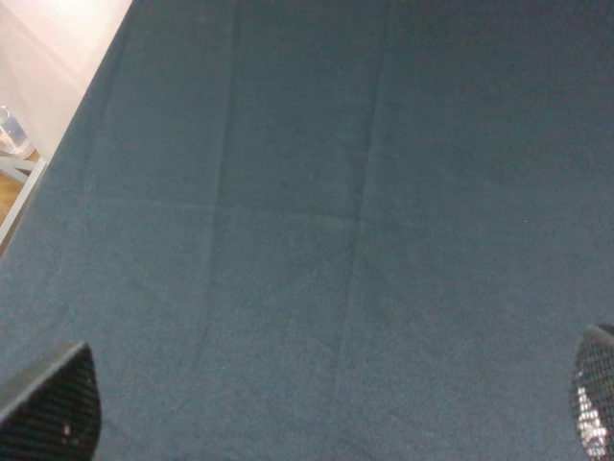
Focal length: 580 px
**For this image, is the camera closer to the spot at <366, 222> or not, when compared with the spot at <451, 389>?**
nope

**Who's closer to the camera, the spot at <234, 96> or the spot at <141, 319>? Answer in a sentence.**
From the camera's viewpoint, the closer of the spot at <234, 96> and the spot at <141, 319> is the spot at <141, 319>.

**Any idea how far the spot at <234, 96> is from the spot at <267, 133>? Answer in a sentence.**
distance from the spot at <234, 96> to the spot at <267, 133> is roughly 4.6 cm

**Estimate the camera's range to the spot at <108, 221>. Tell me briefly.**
The spot at <108, 221> is at a depth of 40.7 cm.

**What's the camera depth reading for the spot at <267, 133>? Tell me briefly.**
The spot at <267, 133> sits 44.6 cm from the camera.

